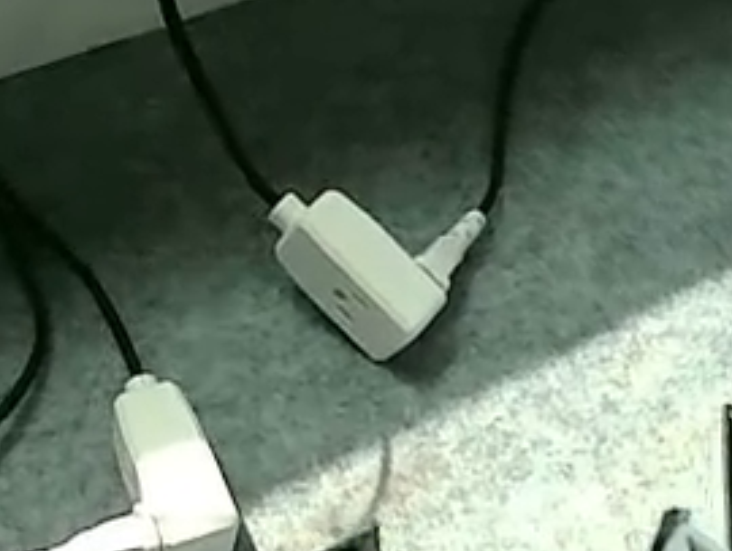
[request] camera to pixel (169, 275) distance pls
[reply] 39.9 cm
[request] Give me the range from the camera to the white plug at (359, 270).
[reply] 36.2 cm
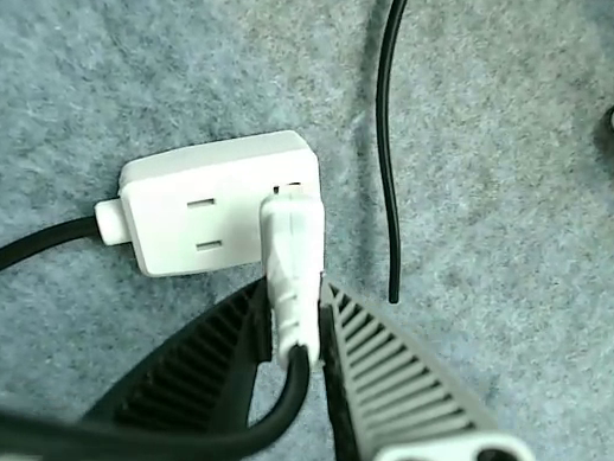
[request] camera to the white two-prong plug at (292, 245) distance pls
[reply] 11.6 cm
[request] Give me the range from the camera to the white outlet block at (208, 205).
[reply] 13.3 cm
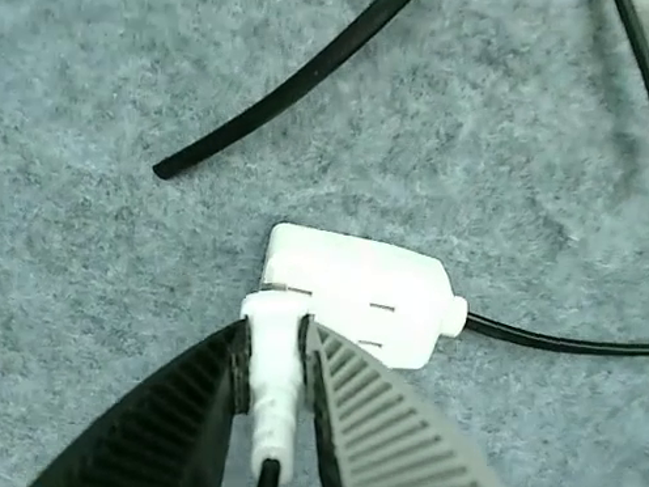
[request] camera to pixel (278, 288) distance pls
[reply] 14.8 cm
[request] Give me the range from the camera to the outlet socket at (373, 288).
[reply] 15.1 cm
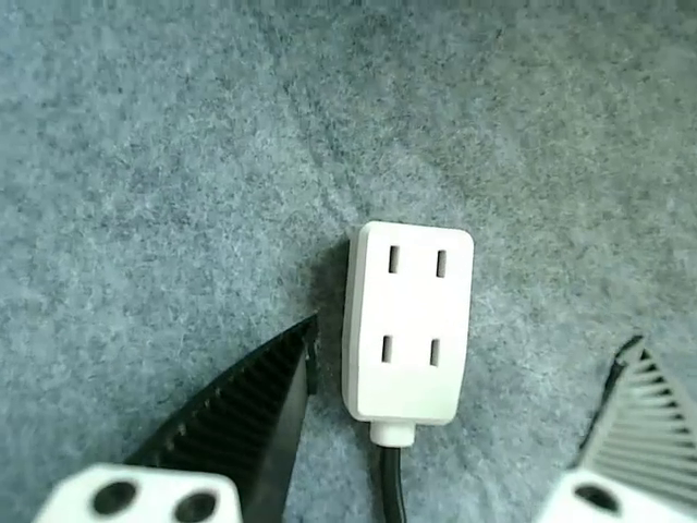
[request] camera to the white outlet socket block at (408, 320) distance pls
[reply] 11.9 cm
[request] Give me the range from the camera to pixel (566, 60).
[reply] 16.0 cm
